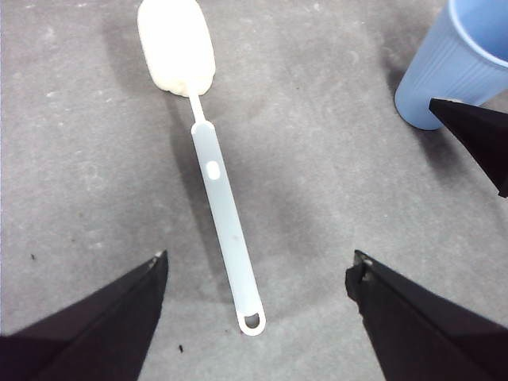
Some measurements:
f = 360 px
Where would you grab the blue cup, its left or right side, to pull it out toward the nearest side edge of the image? right
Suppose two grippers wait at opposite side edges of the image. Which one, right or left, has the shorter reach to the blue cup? right
